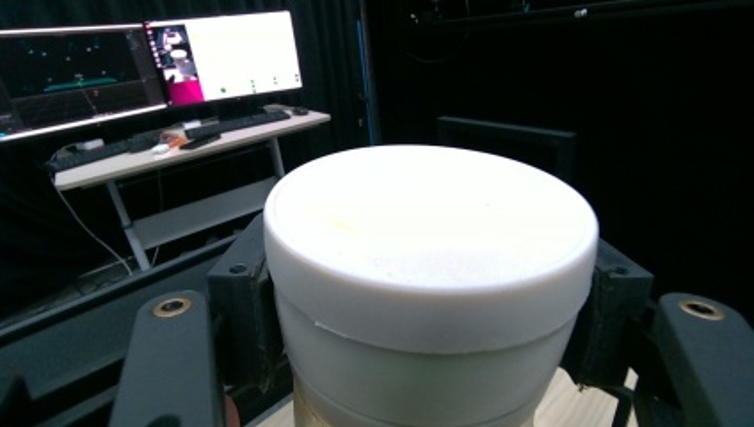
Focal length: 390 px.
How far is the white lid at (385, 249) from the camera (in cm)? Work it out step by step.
Actual size ≈ 5.5 cm
Endpoints: (265, 249), (594, 249)
Size in pixels = 594 - 265 = 329 px
Depth = focal length × actual size / size in pixels = 390 × 5.5 / 329 = 6.5 cm
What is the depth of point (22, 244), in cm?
163.4
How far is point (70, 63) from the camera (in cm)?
138.7
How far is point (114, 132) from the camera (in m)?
1.55
